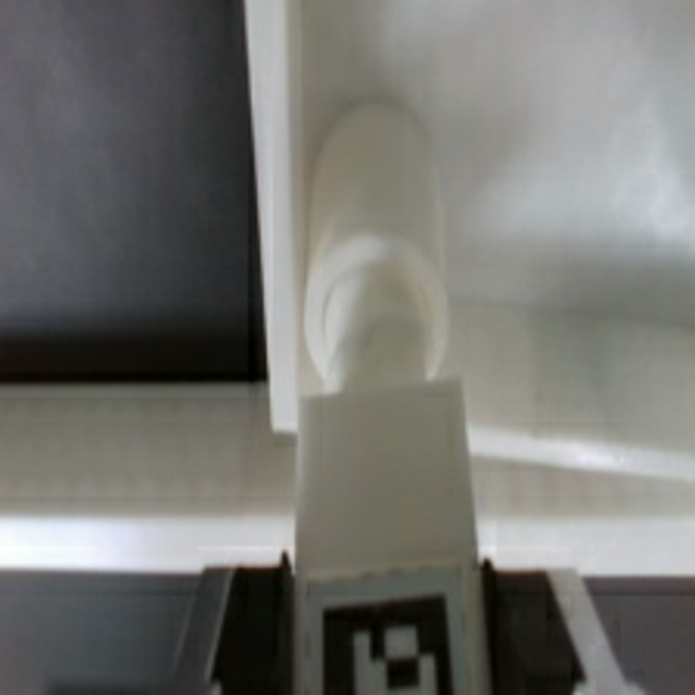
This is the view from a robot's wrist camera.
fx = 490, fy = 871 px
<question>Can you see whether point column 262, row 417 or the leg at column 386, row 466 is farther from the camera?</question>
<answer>Point column 262, row 417</answer>
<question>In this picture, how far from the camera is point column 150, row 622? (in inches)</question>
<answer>10.5 in</answer>
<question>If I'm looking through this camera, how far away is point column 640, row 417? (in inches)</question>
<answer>5.2 in</answer>
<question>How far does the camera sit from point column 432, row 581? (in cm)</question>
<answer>7.2 cm</answer>
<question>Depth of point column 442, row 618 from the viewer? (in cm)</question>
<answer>7.0 cm</answer>
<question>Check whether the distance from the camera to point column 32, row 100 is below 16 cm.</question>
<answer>Yes</answer>
